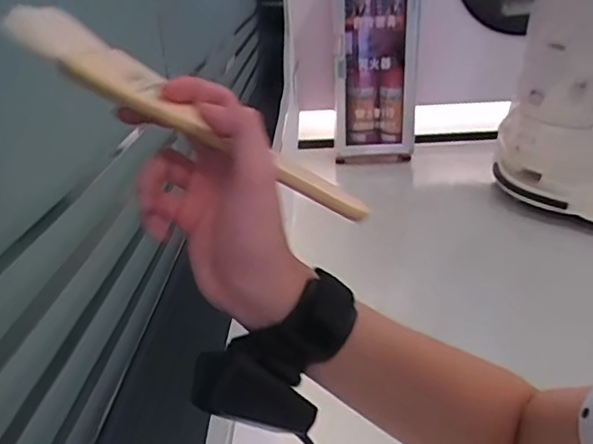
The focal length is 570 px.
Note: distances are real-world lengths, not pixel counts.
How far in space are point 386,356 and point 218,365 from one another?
9.6cm

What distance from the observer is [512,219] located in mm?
2492

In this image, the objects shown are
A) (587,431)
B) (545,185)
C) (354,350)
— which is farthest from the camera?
(545,185)

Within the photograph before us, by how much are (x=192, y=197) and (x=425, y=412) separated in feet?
0.60

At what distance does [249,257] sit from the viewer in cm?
27.5

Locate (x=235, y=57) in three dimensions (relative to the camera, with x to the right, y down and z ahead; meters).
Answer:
(-0.254, -0.687, 2.393)

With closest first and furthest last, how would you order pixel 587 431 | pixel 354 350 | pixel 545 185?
pixel 587 431 < pixel 354 350 < pixel 545 185

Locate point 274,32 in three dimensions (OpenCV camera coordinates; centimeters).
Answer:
(-8.7, -76.5, 231.1)

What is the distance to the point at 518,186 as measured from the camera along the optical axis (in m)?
2.43

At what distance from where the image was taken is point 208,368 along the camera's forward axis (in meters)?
0.29

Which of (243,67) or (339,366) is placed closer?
(339,366)

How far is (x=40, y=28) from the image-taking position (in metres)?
0.28

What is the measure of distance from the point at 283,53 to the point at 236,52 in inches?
11.48

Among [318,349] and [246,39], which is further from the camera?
[246,39]

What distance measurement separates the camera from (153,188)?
0.32 metres

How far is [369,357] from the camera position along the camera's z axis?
321 millimetres

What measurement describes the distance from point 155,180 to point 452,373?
0.21 m

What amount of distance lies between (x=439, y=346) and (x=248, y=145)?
0.17 m

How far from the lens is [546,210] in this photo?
2.39m

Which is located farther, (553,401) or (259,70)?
(259,70)

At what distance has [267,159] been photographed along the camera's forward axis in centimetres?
28.4

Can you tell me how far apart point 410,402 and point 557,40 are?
219.2cm

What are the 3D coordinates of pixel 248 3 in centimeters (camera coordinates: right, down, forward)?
(-17.7, -80.1, 210.8)
